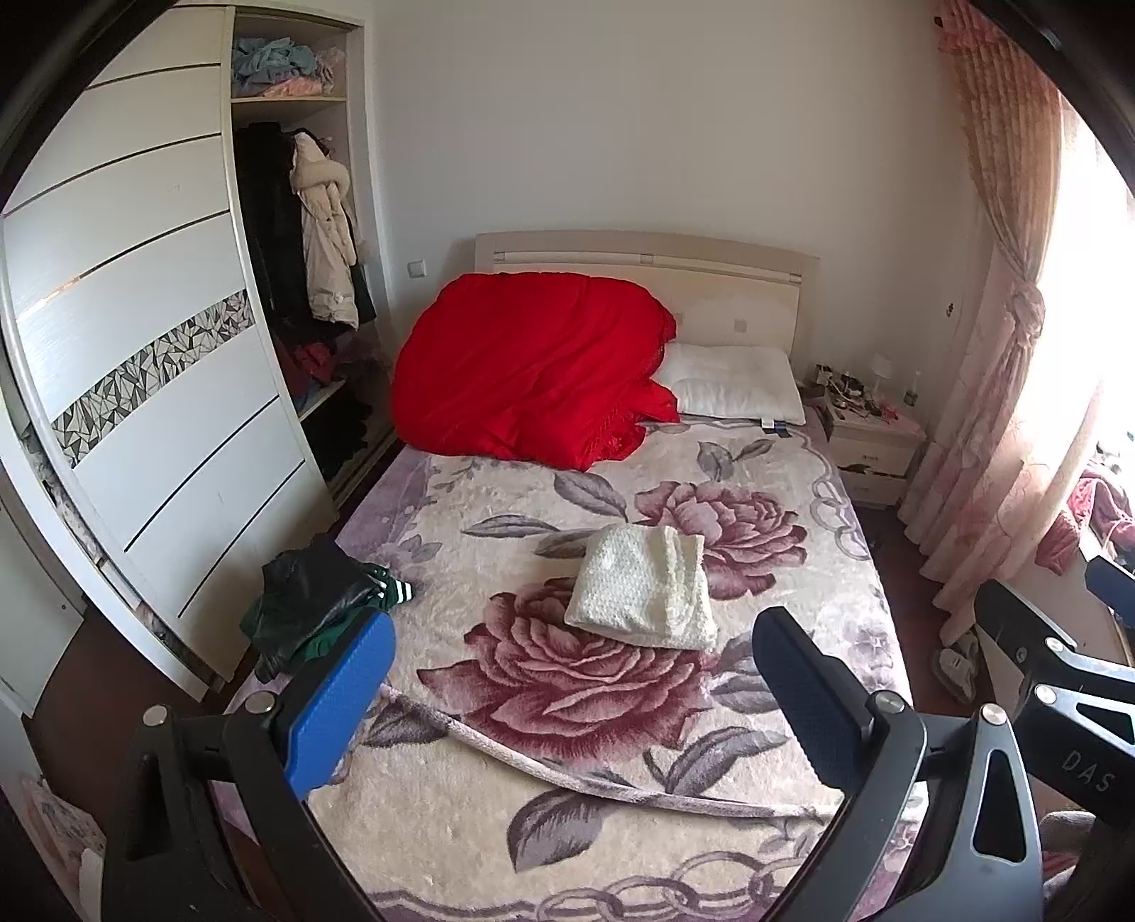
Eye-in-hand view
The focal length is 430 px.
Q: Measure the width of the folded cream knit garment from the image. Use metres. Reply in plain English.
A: roughly 0.25m
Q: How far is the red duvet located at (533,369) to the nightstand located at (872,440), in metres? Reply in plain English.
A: The distance is about 1.25m.
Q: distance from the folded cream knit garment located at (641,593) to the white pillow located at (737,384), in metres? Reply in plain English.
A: Just about 0.91m.
